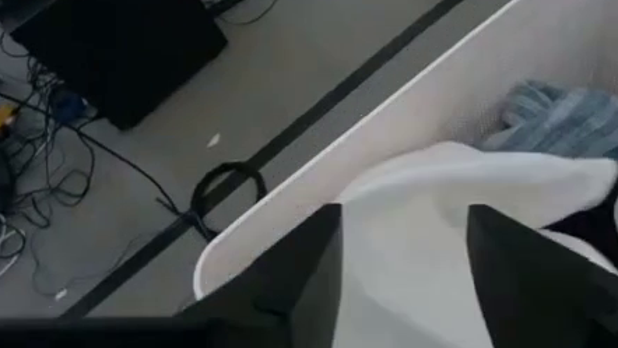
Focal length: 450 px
Calculate the distance from the surface at (23, 35) to the surface at (545, 123). In meters, please.
1.68 metres
Could you tell me how far apart the surface at (53, 277) and the surface at (421, 60) really are? In meters, please.
1.47 metres
Find how much deeper the surface at (133, 87) is than the surface at (23, 35) in this image. In meters, please.
0.33 metres
Please tell me the depth of the surface at (545, 123) as seen from the camera. In meters, please.
0.27 metres
The surface at (551, 324) and the surface at (133, 291): which is further from the camera?
the surface at (133, 291)
how far away is the surface at (133, 291) from the surface at (551, 324)
In meters, please.
1.56 metres
Along the viewing direction, how far away is the surface at (53, 277)? In meters, please.
1.64 metres
